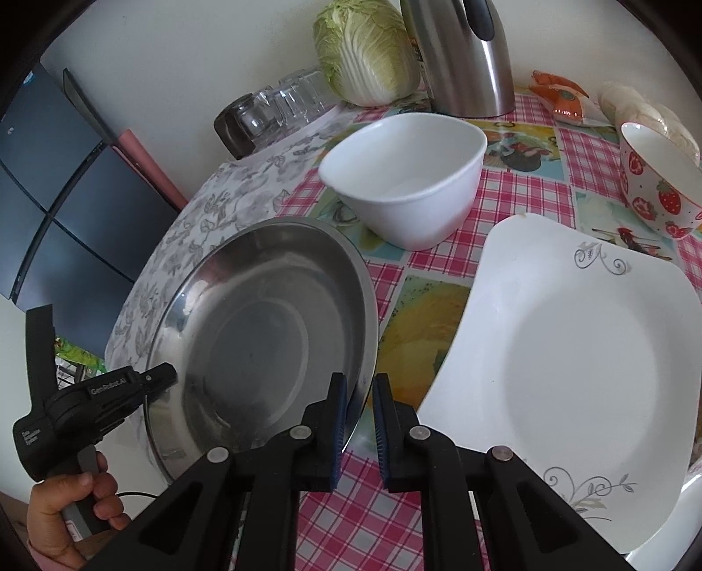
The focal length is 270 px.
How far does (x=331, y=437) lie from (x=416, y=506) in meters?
0.08

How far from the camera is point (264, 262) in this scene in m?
0.23

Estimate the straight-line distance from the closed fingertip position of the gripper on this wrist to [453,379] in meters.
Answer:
0.05

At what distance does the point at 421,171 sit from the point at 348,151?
0.233 feet

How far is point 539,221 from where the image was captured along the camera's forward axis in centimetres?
13.2

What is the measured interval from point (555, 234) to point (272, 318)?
0.21 m

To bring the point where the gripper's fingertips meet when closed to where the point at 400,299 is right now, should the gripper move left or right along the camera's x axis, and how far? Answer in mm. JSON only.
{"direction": "right", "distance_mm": 28}

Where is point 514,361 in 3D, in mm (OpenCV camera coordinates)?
(85, 28, 125)

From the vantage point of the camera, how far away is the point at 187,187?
3.579ft

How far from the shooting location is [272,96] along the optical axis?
329 millimetres

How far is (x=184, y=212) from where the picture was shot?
1.460 feet

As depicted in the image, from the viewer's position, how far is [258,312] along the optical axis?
21.6cm

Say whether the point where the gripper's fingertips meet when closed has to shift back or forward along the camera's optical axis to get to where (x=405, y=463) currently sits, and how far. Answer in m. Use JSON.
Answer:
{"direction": "back", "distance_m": 0.060}

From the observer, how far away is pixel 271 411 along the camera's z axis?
0.17 m

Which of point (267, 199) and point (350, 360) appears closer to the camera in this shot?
point (350, 360)

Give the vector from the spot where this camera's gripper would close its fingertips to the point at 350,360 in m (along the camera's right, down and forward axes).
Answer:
(-0.004, -0.006, 0.032)

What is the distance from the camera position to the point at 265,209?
29.7cm

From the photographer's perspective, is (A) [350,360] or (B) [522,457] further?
(A) [350,360]

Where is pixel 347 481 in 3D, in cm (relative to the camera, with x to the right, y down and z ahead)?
(-0.5, 9.9, 13.3)

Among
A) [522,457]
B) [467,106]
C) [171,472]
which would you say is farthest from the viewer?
[467,106]

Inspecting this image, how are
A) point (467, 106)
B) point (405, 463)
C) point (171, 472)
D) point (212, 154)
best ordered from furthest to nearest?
point (212, 154)
point (467, 106)
point (171, 472)
point (405, 463)

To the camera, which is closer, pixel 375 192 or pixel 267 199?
pixel 375 192

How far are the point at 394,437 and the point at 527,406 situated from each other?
83mm

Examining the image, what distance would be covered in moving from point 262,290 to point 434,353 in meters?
0.15

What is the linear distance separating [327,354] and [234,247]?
14.0cm

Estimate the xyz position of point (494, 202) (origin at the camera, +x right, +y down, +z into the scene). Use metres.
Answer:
(0.112, -0.087, 0.185)

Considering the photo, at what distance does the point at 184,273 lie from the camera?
0.31 metres
